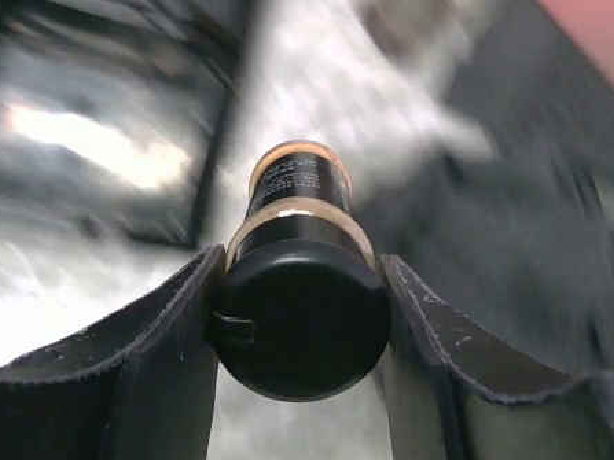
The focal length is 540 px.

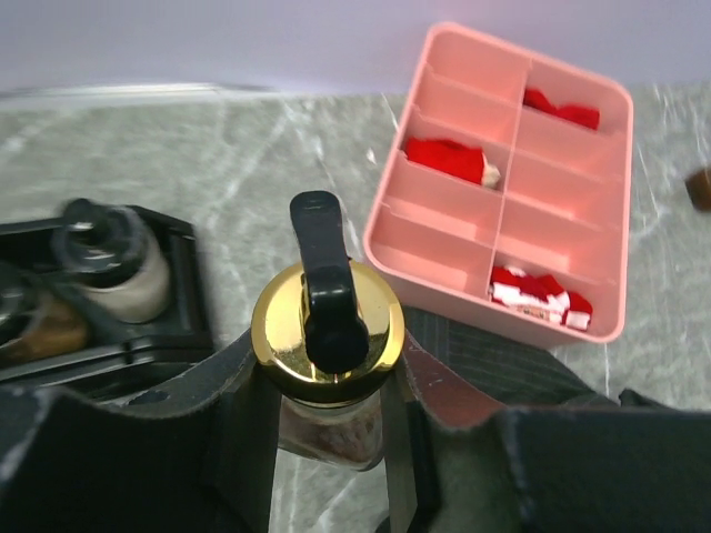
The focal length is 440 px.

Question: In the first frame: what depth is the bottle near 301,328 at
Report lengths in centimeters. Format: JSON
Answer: {"result_cm": 12.3}

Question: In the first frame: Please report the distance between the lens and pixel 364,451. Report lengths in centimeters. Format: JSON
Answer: {"result_cm": 36.1}

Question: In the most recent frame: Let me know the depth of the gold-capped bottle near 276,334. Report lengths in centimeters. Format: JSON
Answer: {"result_cm": 10.6}

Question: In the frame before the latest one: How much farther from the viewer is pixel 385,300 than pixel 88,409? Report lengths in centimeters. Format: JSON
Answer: {"result_cm": 6.0}

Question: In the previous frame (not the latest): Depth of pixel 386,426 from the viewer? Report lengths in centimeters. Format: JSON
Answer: {"result_cm": 36.4}

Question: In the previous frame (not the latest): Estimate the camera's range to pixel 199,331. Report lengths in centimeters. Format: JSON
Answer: {"result_cm": 11.3}

